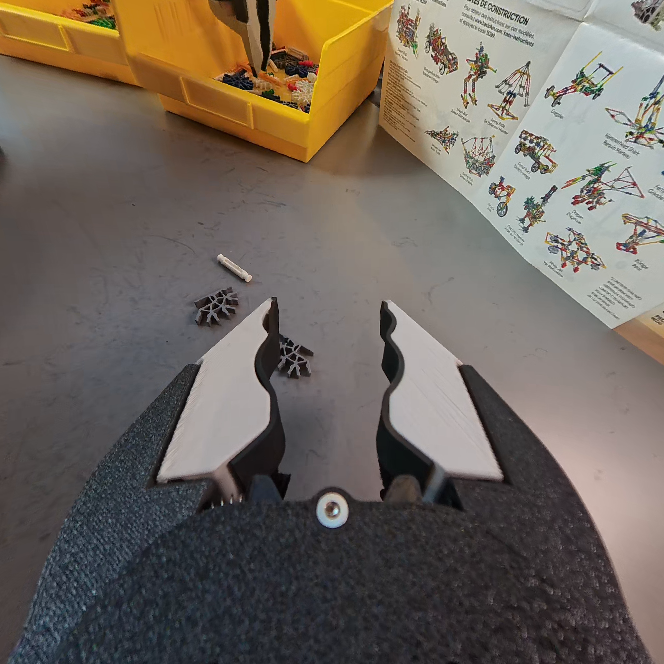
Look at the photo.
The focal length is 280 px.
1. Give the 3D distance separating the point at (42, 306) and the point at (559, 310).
around 0.405 metres
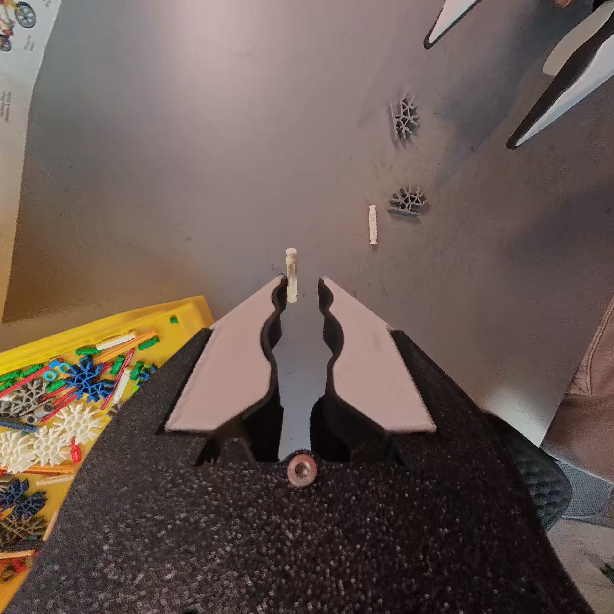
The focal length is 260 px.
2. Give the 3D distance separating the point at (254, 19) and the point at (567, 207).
around 0.319 metres
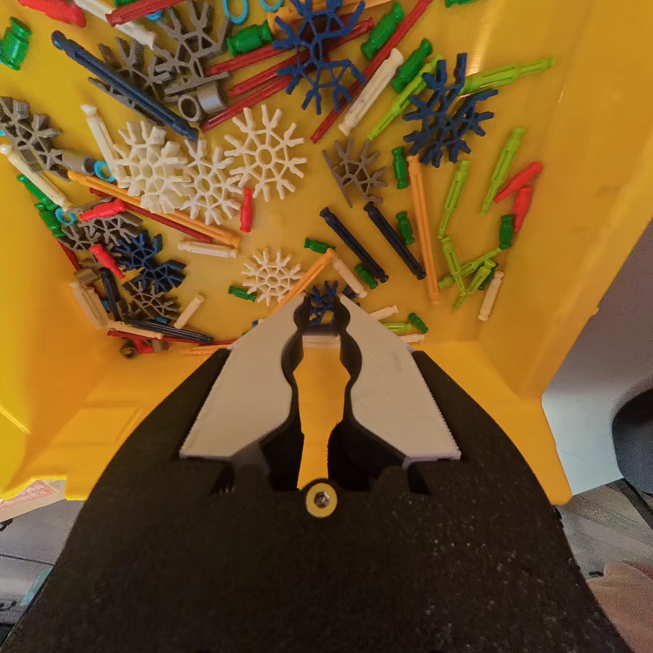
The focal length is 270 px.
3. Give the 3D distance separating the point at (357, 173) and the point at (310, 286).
around 0.069 metres
